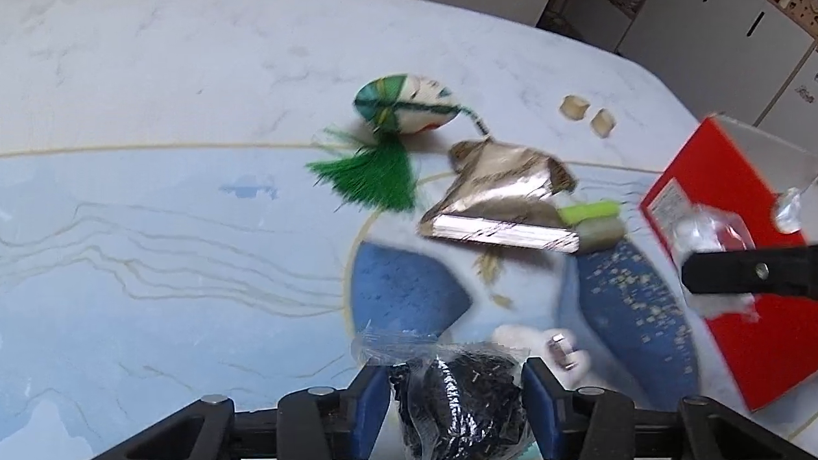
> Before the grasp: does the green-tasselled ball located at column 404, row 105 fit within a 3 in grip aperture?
yes
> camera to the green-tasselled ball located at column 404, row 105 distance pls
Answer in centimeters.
approx. 30.7 cm
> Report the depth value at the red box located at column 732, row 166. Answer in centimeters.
approx. 31.9 cm
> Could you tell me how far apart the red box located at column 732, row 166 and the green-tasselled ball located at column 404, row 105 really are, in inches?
approx. 9.6 in
